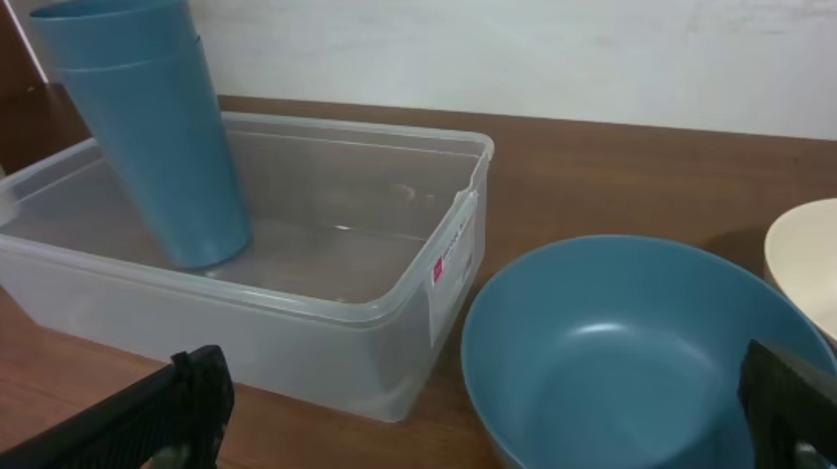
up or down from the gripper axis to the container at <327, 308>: Down
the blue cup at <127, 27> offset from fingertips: Left 21 cm; up 4 cm; forward 24 cm
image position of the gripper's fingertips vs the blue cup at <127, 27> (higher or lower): Lower
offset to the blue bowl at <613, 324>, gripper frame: Right 9 cm; down 14 cm; forward 18 cm
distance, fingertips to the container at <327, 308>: 15 cm
